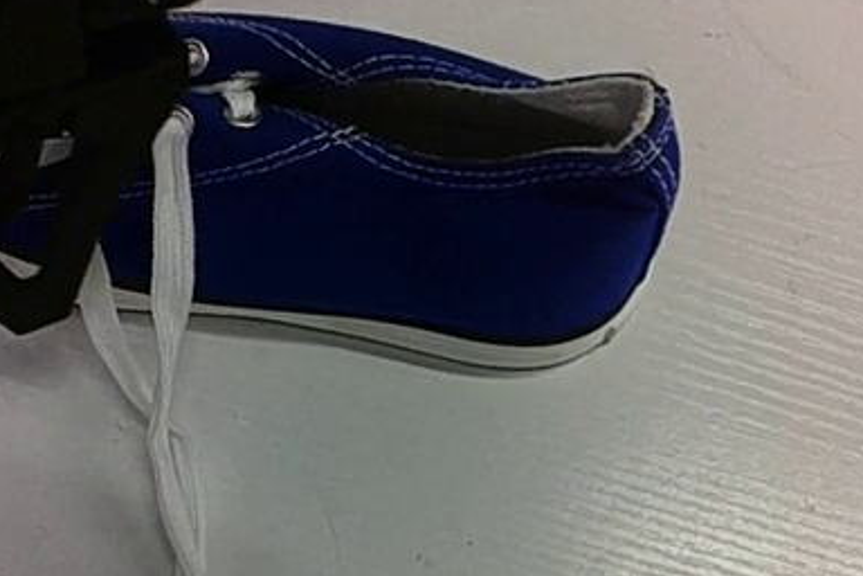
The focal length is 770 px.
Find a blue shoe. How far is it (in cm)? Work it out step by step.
Position in the image: (405, 194)
Edges: (388, 344), (436, 49)
Size in the image = √((436 - 388)² + (344 - 49)²) = 299 px
True size ≈ 7.2 cm
Depth = focal length × true size / size in the image = 770 × 7.2 / 299 = 18.5 cm
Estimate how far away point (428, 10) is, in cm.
23.5
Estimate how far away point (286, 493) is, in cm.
19.8
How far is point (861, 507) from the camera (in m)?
0.189
